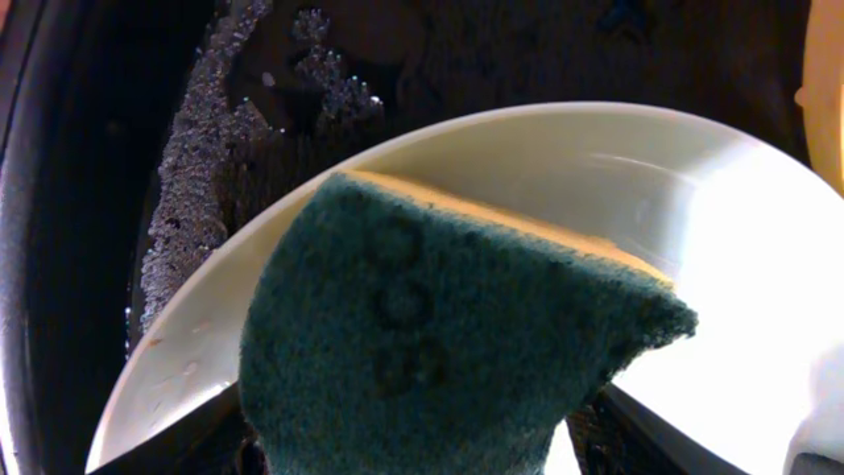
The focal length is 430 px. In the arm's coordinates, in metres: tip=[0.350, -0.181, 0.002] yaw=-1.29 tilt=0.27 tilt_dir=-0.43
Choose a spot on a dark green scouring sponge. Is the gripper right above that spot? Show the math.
Dark green scouring sponge: pixel (464, 355)
Where the gripper would land: (420, 390)
Offset right in the image ~ 0.003 m
Offset up in the image ~ 0.021 m
Image right, in the arm's axes = (cos(yaw), sin(yaw)) = (cos(-1.29), sin(-1.29)) = (0.277, -0.961)
Image up, in the arm's axes = (-sin(yaw), cos(yaw)) = (0.961, 0.277)
Move = offset right * image right + offset up * image up = 0.003 * (0.277, -0.961) + 0.021 * (0.961, 0.277) = (0.021, 0.003) m
Target = tip + move = (0.350, -0.181) + (0.021, 0.003) = (0.371, -0.178) m
Distance to move = sqrt(0.021**2 + 0.003**2) = 0.021 m
Lined up (within 0.02 m)? 0.021 >= 0.02, so no
